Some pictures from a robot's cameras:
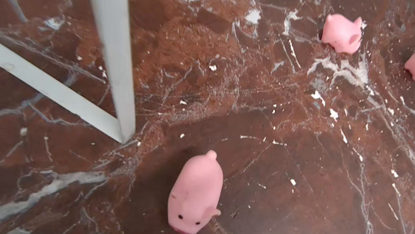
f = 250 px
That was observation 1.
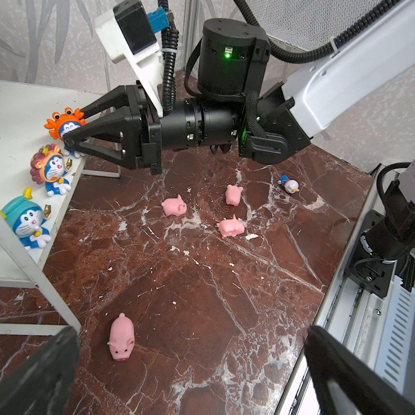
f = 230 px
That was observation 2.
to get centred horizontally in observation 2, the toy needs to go right.
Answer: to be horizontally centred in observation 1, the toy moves left.
